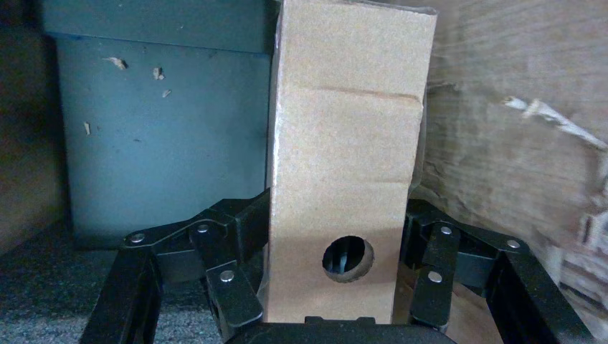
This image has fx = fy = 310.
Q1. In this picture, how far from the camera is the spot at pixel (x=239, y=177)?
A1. 28.2 cm

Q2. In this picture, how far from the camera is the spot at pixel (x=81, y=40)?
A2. 23.2 cm

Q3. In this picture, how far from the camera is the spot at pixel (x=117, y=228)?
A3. 27.3 cm

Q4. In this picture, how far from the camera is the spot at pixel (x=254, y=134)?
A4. 27.4 cm

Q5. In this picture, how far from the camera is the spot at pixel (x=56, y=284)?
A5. 21.2 cm

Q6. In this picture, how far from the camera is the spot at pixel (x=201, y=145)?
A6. 26.8 cm

